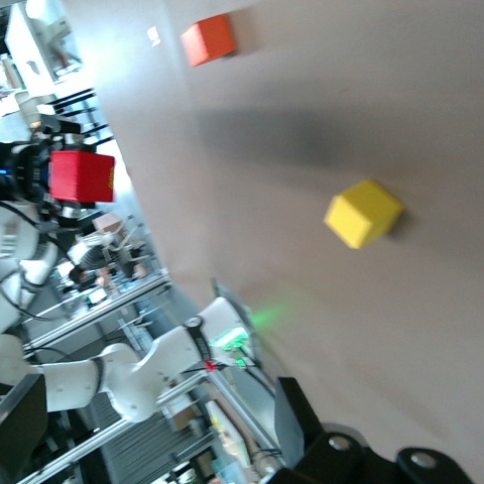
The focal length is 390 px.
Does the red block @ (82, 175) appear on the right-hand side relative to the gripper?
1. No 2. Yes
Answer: 1.
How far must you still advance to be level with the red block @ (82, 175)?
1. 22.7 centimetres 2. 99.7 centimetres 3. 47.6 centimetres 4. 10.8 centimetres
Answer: 1.
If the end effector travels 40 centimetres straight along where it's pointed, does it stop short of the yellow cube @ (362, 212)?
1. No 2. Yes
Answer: 1.
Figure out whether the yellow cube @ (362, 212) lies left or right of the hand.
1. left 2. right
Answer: 2.
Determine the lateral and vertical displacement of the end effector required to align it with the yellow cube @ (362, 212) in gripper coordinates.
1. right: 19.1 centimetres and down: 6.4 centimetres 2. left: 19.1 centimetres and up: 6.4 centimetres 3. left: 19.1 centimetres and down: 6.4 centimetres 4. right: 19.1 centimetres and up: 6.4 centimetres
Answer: 4.
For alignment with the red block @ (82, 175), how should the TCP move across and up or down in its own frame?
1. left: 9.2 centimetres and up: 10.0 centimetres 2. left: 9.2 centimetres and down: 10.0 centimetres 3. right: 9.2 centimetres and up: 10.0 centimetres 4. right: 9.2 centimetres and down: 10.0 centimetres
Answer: 1.
